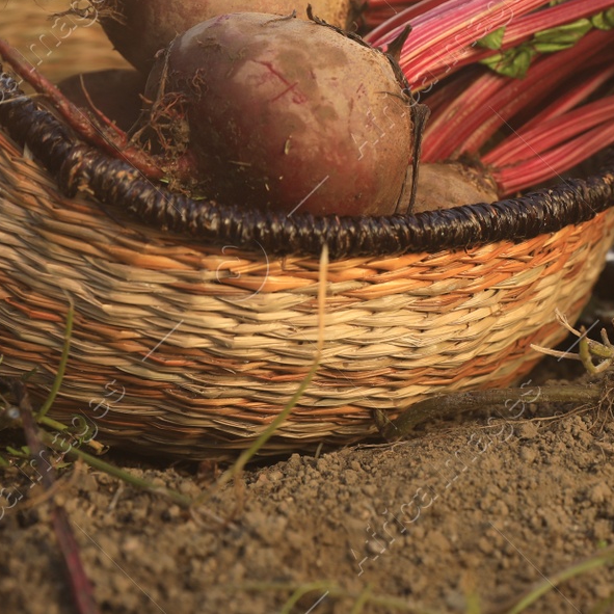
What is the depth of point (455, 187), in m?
0.796
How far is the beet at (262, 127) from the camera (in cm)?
74.9
